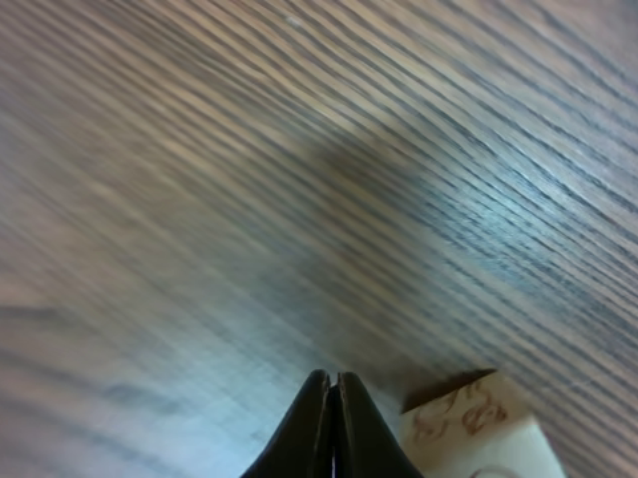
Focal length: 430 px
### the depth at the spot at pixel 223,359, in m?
Somewhere near 0.125 m.

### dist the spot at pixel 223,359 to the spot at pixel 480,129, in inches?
approx 3.7 in

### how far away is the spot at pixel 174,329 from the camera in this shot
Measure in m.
Roughly 0.127 m.

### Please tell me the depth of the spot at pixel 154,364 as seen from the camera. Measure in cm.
I'd say 12.8 cm.

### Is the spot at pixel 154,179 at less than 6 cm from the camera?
no

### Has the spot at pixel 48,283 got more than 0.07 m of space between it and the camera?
yes

